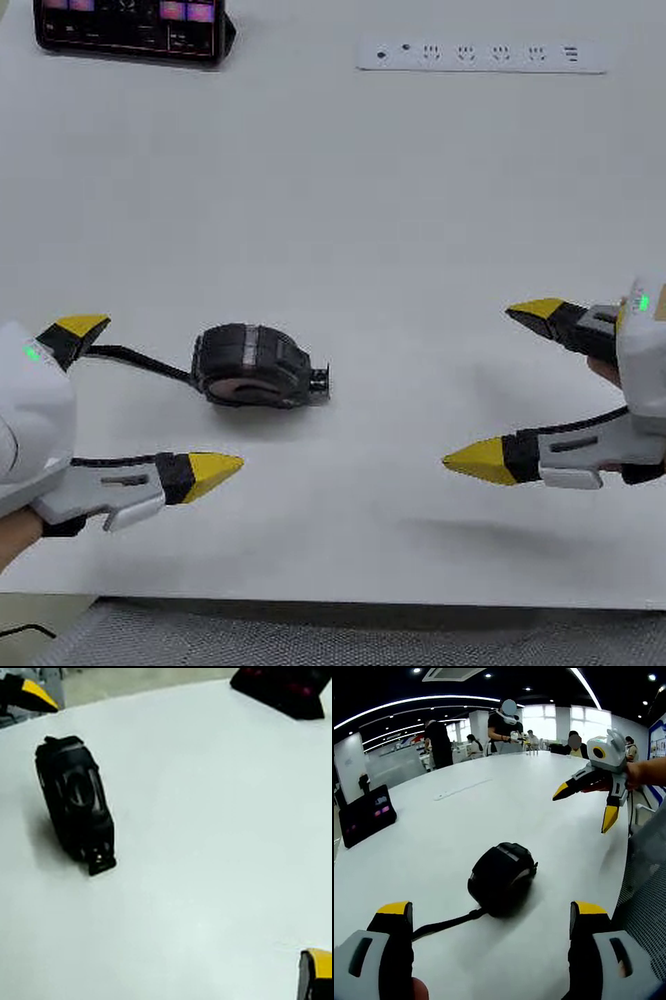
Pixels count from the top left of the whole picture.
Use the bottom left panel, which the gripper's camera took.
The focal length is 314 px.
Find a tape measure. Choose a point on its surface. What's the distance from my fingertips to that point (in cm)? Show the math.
Where the fingertips would meet: pixel (152, 939), depth ≈ 12.5 cm
Tape measure: pixel (74, 799), depth ≈ 23.7 cm
Forward = object depth - fingertip depth = 23.7 - 12.5 = 11.2 cm
Right of the fingertips ≈ -5.6 cm
Down from the fingertips ≈ -5.9 cm
Straight-line distance = √(forward² + right² + down²) = √(11.2² + (-5.6)² + (-5.9)²) = 13.8 cm
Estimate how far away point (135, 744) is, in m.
0.407
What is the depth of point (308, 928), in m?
0.182
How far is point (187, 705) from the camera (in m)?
0.507
